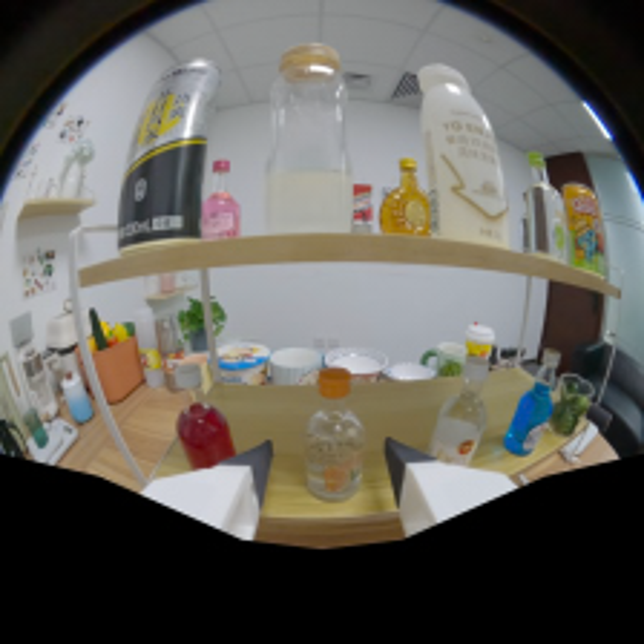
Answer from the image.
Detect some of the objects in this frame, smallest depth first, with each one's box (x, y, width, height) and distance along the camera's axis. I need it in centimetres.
- white yogurt bottle: [417, 63, 92, 184], 10.2 cm
- glass jar with lid: [264, 43, 90, 190], 10.3 cm
- clear bottle with orange cap: [305, 368, 60, 132], 13.3 cm
- red liquid bottle: [175, 365, 61, 104], 13.6 cm
- clear glass bottle: [428, 356, 61, 110], 13.9 cm
- pink bottle: [201, 158, 41, 81], 20.1 cm
- yellow liquor bottle: [380, 158, 51, 78], 20.7 cm
- white bowl: [325, 348, 63, 34], 56.1 cm
- white bowl: [270, 348, 52, 37], 59.4 cm
- white bowl: [382, 362, 55, 20], 60.7 cm
- green potted plant: [178, 296, 49, 55], 120.7 cm

